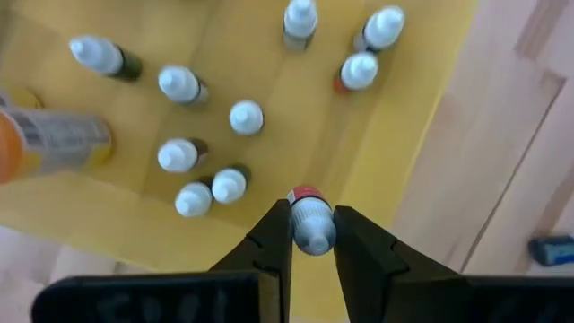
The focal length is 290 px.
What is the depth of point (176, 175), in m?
0.193
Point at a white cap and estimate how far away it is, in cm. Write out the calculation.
Position in the image: (246, 115)
Edges: (246, 100), (246, 135)
Size in the image = 135 − 100 = 35 px
Real size ≈ 1.8 cm
Depth = focal length × real size ÷ size in the image = 290 × 1.8 ÷ 35 = 14.9 cm
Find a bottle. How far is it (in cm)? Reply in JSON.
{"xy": [99, 54], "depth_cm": 14.4}
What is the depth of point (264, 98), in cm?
18.9
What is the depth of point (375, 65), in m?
0.149
